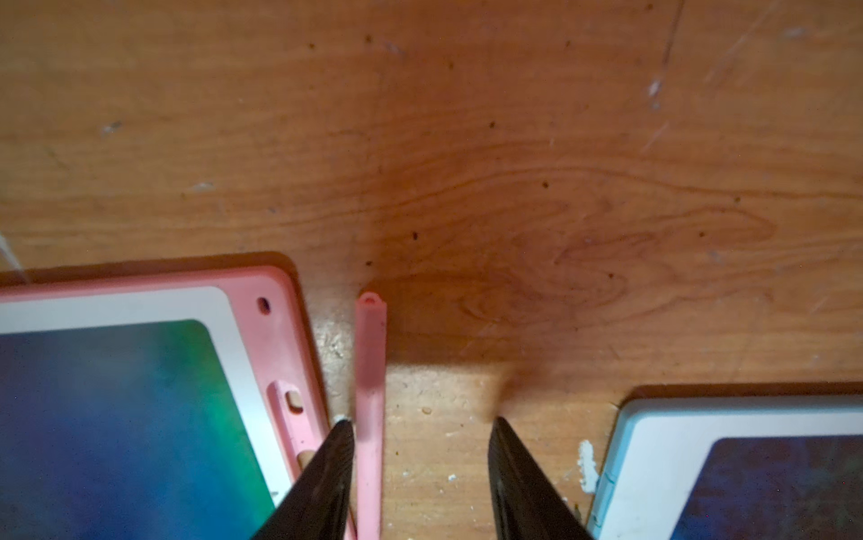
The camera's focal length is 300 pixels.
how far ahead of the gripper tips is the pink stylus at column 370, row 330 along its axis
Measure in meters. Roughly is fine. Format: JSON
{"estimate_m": 0.01}
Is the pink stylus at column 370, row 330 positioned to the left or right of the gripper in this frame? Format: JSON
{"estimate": "left"}
